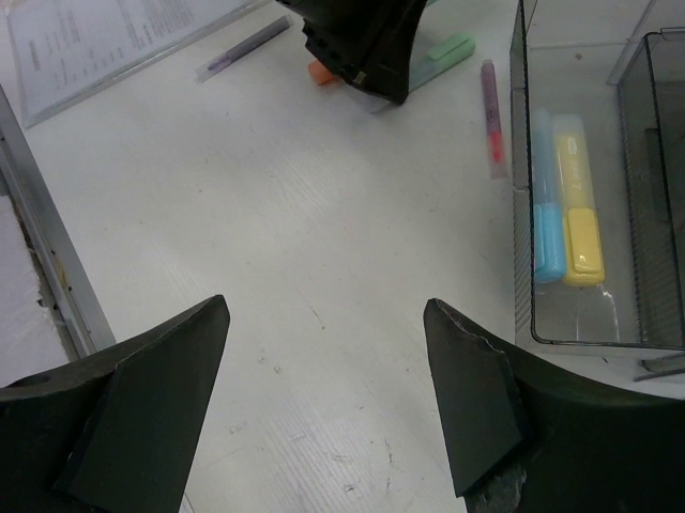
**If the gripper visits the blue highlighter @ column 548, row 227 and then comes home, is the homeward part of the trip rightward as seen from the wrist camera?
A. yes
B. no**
B. no

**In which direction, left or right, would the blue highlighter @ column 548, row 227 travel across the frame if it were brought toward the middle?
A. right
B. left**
B. left

